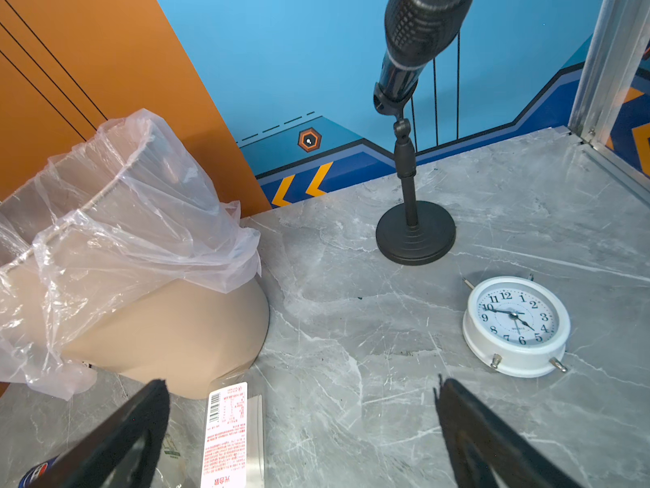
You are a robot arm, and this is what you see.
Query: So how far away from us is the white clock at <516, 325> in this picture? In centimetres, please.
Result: 29.0
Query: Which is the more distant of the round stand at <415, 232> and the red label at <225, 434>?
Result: round stand
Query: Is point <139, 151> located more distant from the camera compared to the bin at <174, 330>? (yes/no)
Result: no
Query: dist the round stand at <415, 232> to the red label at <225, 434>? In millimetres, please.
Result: 344
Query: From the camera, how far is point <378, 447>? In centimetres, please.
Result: 29.3
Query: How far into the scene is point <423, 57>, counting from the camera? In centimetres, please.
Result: 17.6
